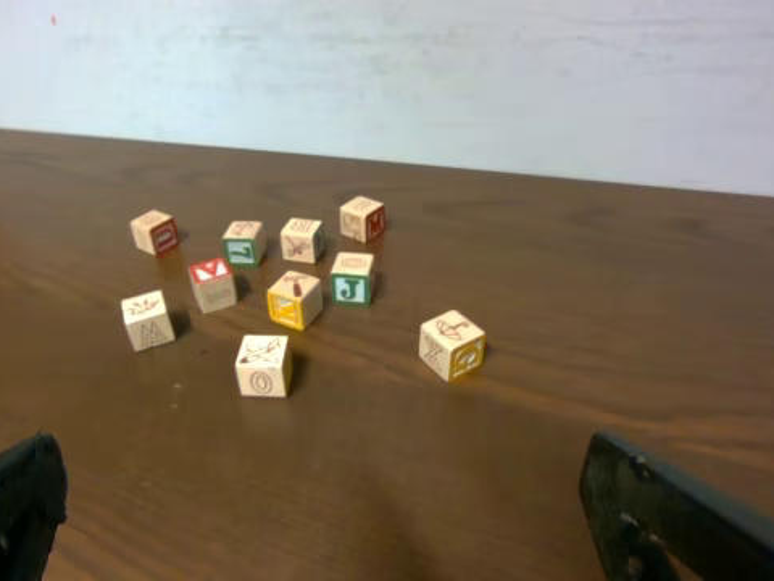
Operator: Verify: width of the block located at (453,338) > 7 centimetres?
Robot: Nope.
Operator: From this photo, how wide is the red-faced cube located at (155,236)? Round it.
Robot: 4 centimetres.
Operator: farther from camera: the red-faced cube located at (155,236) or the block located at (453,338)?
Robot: The red-faced cube.
